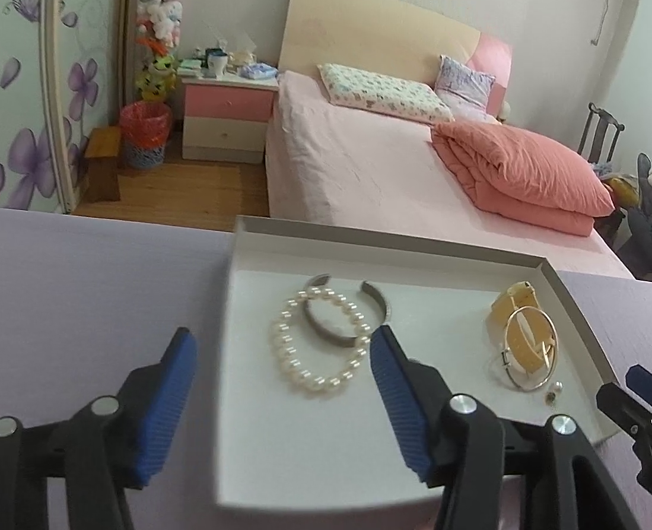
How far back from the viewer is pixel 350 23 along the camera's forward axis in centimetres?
167.7

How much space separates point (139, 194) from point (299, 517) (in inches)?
63.66

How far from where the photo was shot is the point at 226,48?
169.4 cm

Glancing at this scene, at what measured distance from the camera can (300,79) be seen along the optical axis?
1748mm

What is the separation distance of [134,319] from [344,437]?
0.511ft

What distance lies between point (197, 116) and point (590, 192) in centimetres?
181.9

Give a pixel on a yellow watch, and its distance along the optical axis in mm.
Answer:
(527, 333), 273 mm

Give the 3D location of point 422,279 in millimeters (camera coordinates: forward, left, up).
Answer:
(319, -86, -14)

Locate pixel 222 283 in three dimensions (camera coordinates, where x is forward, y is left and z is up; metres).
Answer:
(0.264, 0.077, -0.014)

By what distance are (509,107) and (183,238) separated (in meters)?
2.697

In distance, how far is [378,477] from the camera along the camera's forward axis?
0.603ft

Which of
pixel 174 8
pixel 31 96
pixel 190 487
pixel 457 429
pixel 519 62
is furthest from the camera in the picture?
pixel 519 62

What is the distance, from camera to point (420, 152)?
140.8cm

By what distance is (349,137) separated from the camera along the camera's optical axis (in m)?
1.322

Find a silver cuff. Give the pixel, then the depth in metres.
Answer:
[346,318], 0.266 metres

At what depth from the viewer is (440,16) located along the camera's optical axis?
171.6 centimetres

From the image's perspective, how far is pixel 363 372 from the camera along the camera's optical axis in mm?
236

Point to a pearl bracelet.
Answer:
(316, 342)

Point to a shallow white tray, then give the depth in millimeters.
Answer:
(577,315), 301 millimeters

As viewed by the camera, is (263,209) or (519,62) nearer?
(263,209)

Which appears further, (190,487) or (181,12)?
(181,12)
